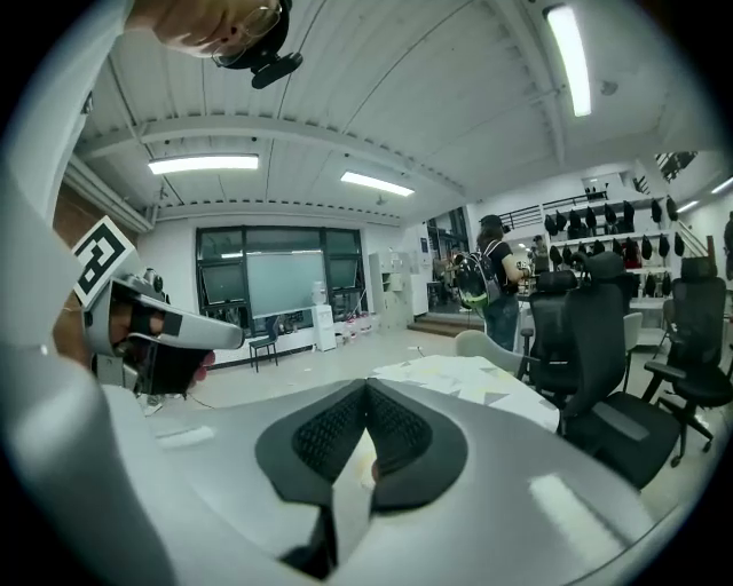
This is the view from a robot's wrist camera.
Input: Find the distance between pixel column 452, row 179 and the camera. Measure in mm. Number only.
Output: 2623
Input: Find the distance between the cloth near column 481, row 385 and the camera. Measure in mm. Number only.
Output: 507
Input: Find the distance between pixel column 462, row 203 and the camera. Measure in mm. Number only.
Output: 3159
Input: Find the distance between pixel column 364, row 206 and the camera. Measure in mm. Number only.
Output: 3612
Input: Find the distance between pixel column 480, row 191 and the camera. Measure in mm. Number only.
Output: 2773
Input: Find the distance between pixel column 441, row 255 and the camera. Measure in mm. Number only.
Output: 5684
